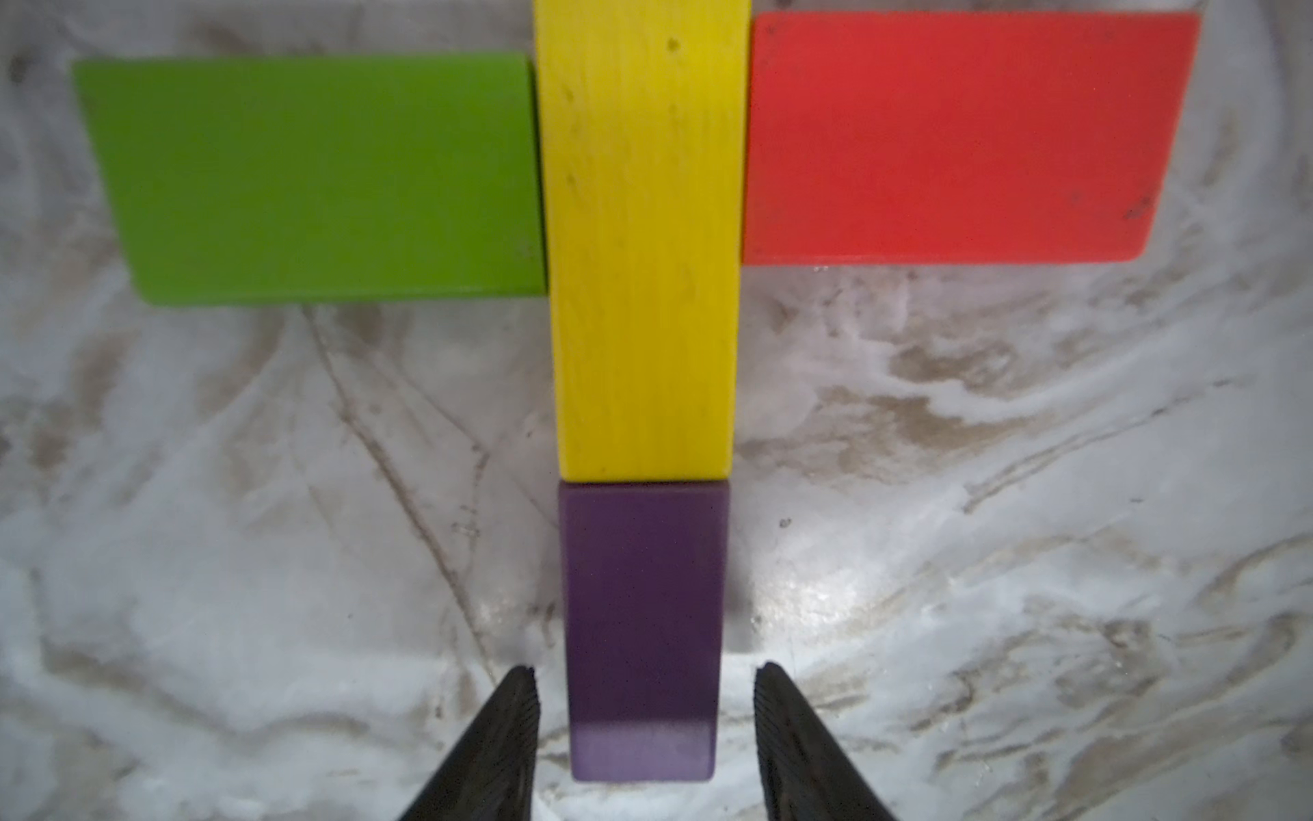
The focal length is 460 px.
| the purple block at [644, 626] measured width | 2.9 centimeters |
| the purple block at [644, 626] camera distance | 8.4 centimeters |
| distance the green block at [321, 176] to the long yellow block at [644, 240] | 4.6 centimeters |
